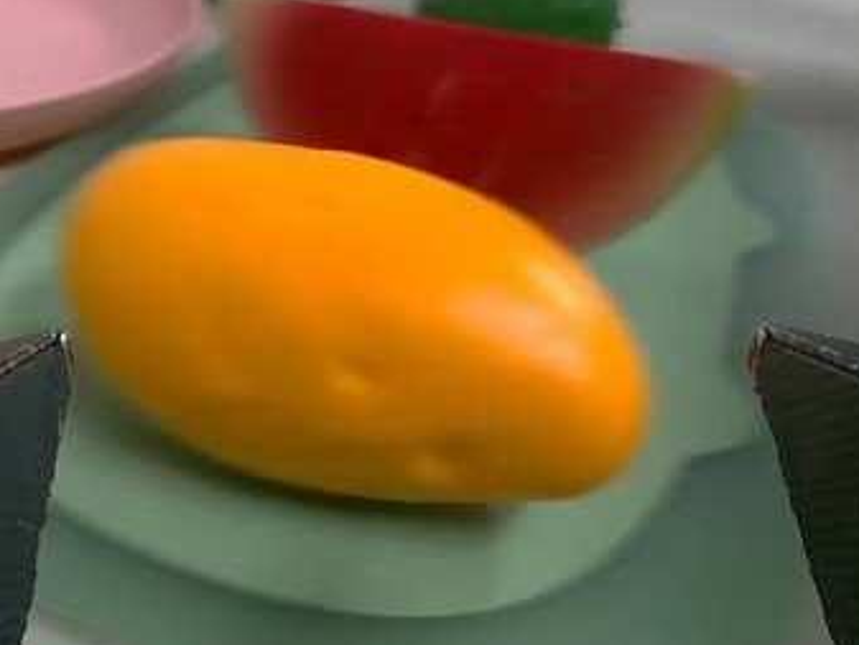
- What depth does the camera see the mango at?
- Maybe 15.1 cm.
- open gripper how much for the mango?
- Probably around 5.8 cm.
- What's your best estimate of how long the mango is?
- Roughly 9.6 cm.
